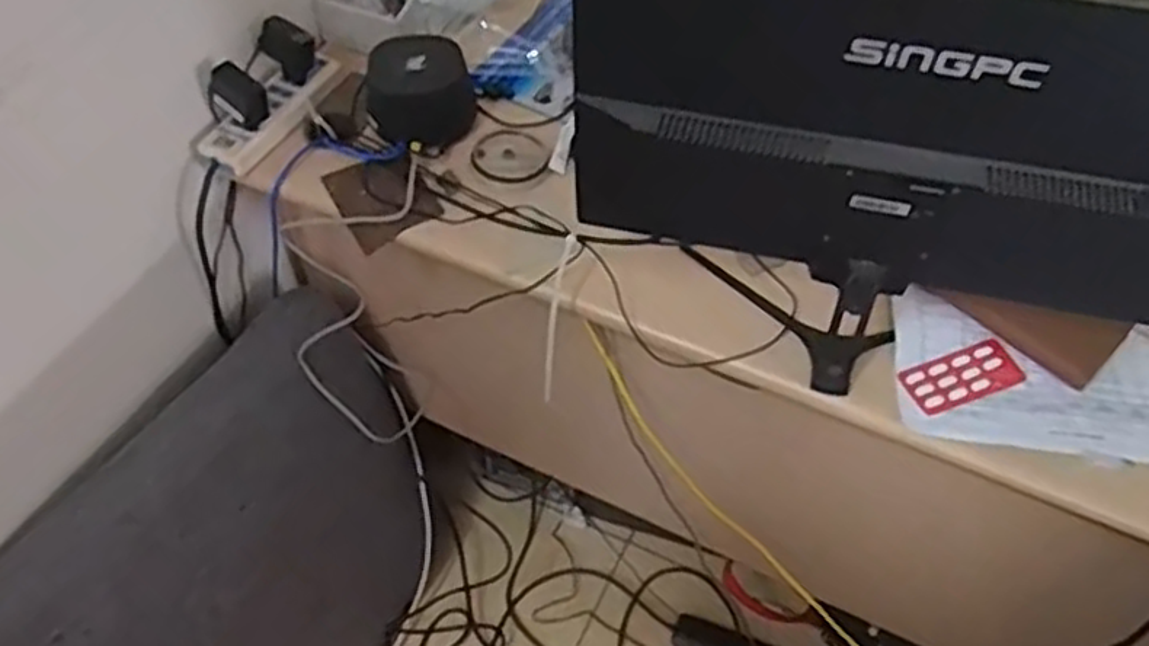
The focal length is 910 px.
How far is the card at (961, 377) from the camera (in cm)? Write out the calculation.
Opposite edges: (909, 397), (1013, 358)
True size ~ 10.0 cm
Size in the image = sqrt((1013 - 909)**2 + (397 - 358)**2) = 111 px
Distance = focal length * true size / size in the image = 910 * 10.0 / 111 = 82.0 cm
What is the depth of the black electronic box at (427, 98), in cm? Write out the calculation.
Opposite edges: (426, 34), (426, 147)
True size ~ 12.1 cm
Size in the image = 147 - 34 = 113 px
Distance = focal length * true size / size in the image = 910 * 12.1 / 113 = 97.4 cm
